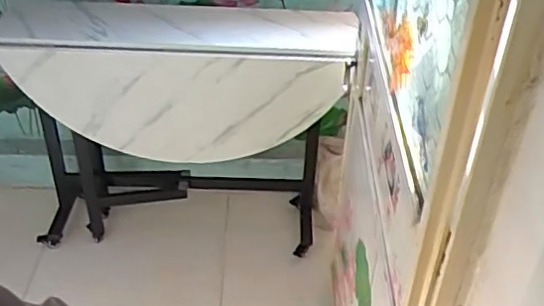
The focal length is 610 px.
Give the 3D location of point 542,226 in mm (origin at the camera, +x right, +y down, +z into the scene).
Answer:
(266, 72, 598)

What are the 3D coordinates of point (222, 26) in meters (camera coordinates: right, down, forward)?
(-0.127, -0.328, 1.568)

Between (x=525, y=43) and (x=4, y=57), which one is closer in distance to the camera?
(x=525, y=43)

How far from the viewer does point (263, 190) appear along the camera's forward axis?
2.097 metres

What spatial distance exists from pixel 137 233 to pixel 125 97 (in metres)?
0.705

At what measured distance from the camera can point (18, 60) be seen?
1532mm

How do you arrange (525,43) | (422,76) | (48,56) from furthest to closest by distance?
(48,56) > (422,76) > (525,43)

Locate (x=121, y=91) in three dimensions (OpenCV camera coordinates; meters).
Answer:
(-0.381, -0.155, 1.539)

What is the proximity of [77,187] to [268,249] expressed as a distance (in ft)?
2.239

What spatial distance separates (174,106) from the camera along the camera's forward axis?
5.143 feet

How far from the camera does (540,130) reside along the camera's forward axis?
21.18 inches

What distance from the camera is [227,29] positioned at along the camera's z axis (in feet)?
5.109

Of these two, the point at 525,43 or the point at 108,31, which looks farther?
the point at 108,31

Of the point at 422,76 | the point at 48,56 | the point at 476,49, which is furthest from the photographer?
the point at 48,56

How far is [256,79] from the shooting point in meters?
1.552

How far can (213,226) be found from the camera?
84.85 inches

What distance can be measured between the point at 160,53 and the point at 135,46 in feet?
0.247

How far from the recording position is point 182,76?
1.491m

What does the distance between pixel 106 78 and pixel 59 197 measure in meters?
0.695

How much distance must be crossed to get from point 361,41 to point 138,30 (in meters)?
0.577

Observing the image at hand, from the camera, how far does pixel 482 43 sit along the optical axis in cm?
58.4

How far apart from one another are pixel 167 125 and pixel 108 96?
169mm

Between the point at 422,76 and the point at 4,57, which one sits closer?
the point at 422,76
